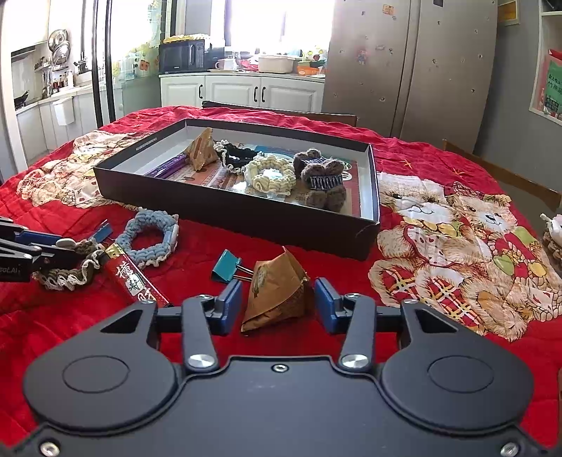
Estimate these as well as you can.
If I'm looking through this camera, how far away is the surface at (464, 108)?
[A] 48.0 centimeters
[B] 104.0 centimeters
B
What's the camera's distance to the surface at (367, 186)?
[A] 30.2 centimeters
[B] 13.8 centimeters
A
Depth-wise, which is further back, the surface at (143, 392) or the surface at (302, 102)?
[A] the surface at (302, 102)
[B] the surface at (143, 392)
A
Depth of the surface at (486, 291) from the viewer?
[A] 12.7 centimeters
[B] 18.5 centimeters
B
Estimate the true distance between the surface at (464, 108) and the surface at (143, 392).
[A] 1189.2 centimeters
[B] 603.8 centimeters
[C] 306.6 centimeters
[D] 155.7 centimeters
D
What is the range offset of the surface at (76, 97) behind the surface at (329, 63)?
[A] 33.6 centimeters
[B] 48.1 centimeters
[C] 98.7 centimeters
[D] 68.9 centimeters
D
